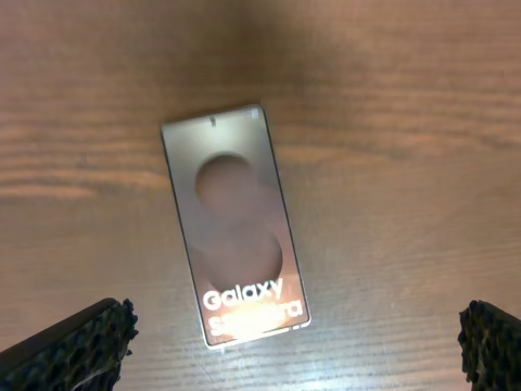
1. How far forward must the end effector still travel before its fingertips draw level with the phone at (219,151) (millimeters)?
171 millimeters in the pointing direction.
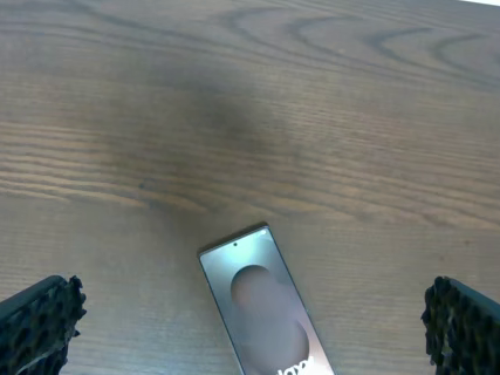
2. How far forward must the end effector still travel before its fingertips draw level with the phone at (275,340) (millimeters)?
172 millimeters in the pointing direction.
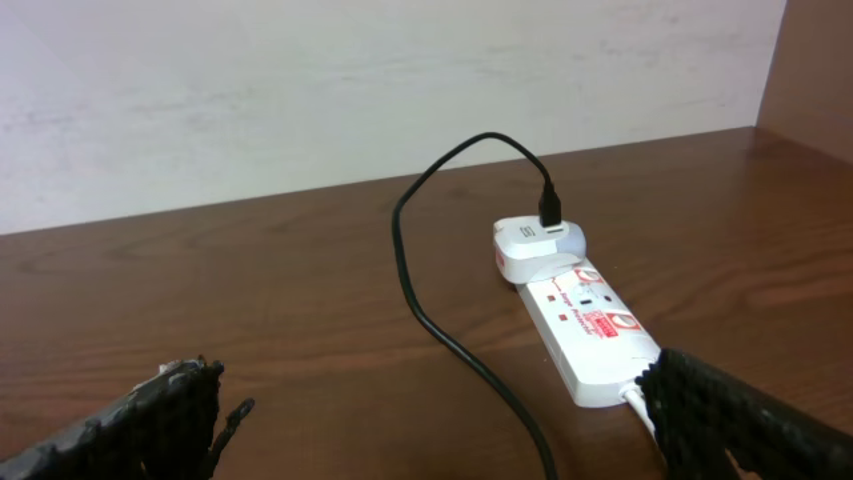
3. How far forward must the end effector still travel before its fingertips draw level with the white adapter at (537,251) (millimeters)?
232 millimeters in the pointing direction.
